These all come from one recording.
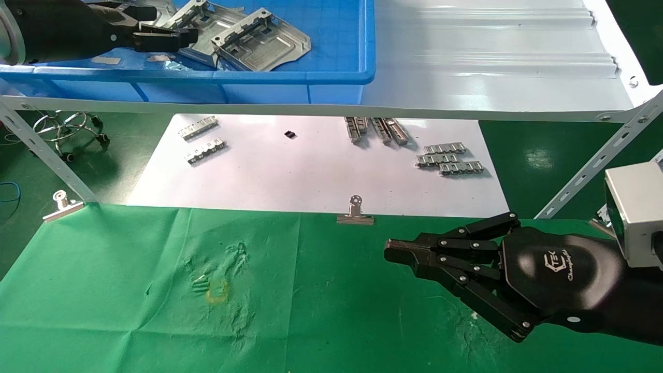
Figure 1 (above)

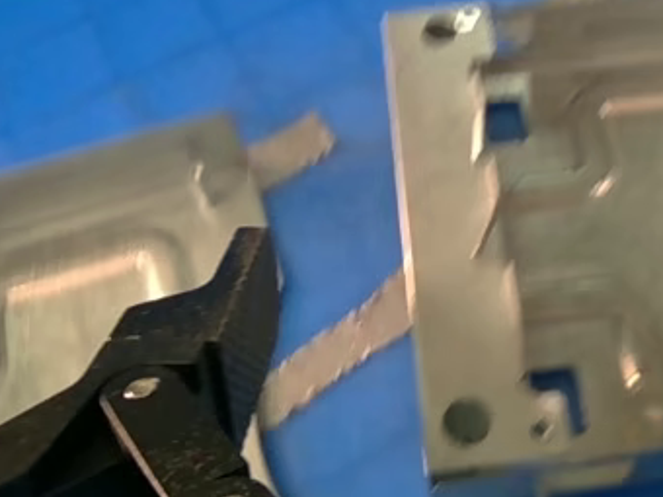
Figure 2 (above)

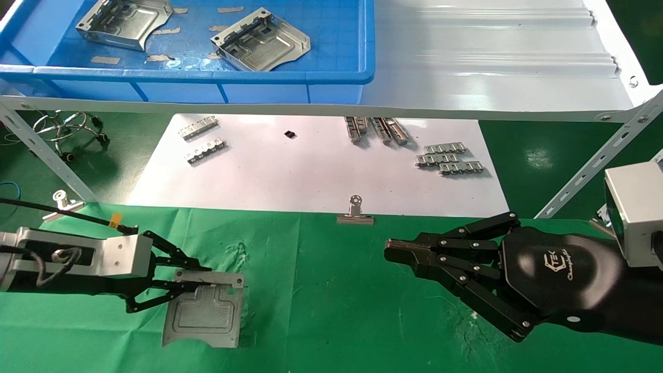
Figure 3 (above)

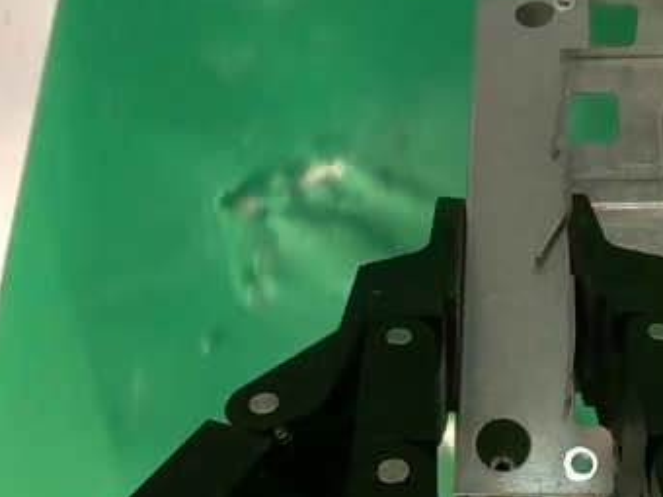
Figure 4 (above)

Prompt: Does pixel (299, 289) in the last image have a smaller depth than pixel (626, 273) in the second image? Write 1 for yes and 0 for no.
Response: 0

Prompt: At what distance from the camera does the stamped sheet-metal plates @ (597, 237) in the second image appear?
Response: 0.199 m.

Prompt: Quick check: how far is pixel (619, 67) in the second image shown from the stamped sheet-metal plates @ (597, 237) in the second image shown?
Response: 0.049 m.

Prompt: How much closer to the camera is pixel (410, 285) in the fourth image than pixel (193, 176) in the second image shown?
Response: 0.099 m.

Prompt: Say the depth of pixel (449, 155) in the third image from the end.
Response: 0.194 m.

